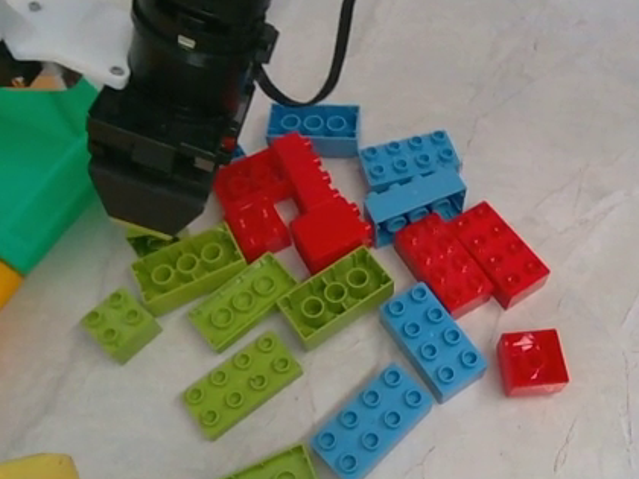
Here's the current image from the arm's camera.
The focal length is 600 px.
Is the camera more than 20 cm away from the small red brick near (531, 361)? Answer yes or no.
Yes
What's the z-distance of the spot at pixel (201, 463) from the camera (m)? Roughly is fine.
0.33 m
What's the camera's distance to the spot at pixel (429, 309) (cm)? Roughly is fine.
34 cm
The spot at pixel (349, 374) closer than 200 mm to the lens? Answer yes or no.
No
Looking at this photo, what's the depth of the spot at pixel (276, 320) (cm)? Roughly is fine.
37 cm
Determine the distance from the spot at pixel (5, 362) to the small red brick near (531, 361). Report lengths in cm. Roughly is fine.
31 cm
